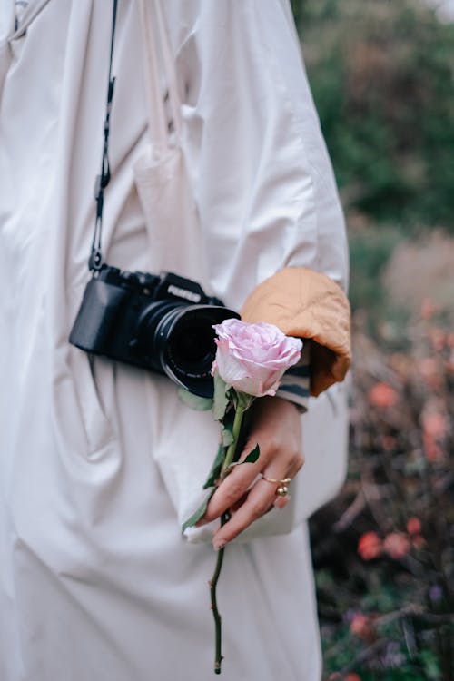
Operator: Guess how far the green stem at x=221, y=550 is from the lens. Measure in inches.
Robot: Its depth is about 35.3 in.
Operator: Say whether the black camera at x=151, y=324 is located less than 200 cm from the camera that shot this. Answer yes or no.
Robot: Yes.
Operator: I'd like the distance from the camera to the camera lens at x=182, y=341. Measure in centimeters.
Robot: The depth is 91.5 cm.
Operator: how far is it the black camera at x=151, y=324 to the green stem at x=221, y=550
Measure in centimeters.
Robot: They're about 19.2 cm apart.
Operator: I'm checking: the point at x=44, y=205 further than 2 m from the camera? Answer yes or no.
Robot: No.
